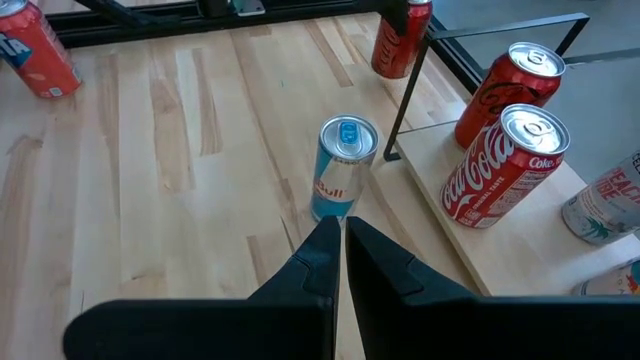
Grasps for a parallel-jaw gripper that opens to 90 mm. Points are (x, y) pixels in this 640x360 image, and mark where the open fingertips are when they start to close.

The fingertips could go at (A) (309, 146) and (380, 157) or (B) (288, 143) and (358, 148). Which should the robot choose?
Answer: A

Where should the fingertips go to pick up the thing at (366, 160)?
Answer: [[306, 148], [382, 166]]

